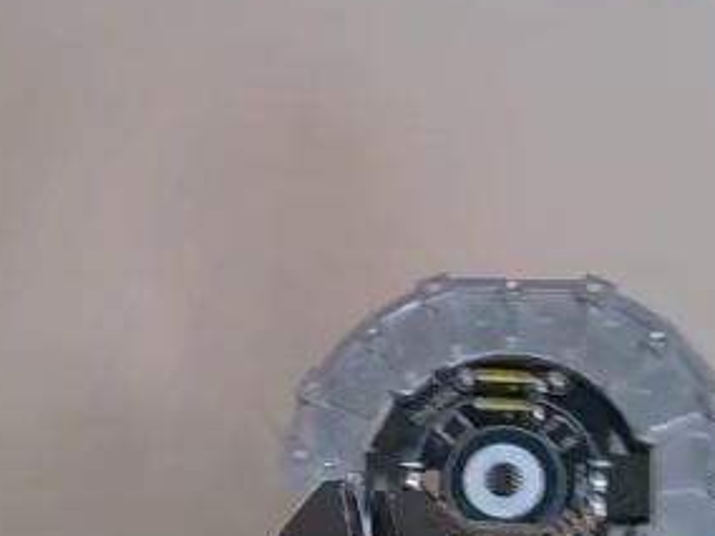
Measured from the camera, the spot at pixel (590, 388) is 20.6 centimeters away.
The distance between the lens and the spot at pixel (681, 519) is 18.7 centimeters.
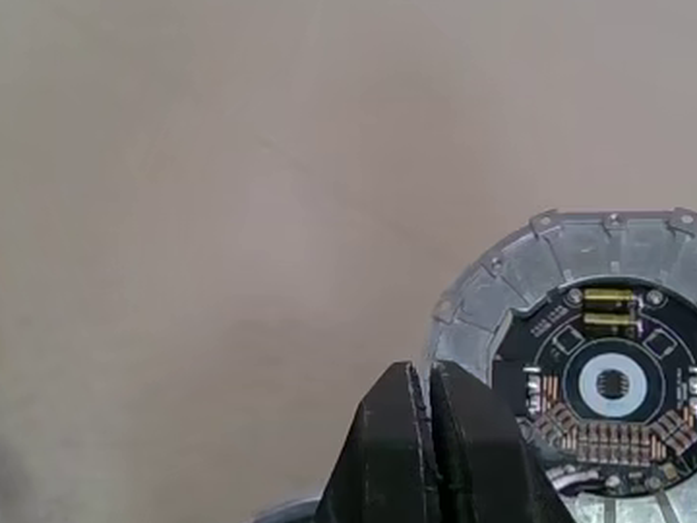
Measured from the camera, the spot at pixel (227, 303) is 26.3 centimeters away.
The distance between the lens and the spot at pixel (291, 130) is 34.7 centimeters.
